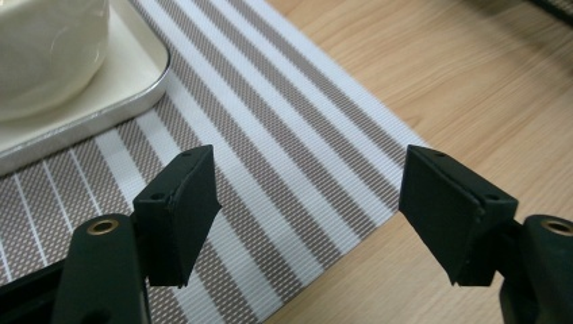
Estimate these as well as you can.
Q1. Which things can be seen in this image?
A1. A striped placemat, a pale bowl on a tray, a wooden surface and the black gripper fingers are visible.

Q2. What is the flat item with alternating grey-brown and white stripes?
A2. It is a woven placemat.

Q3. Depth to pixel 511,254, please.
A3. 67 mm

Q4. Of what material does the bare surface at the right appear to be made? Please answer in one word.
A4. Wood

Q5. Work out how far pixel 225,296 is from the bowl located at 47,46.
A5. 126 mm

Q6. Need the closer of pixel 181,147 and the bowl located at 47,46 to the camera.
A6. the bowl located at 47,46

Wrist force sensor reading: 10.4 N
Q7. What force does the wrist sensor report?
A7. 10.4 N

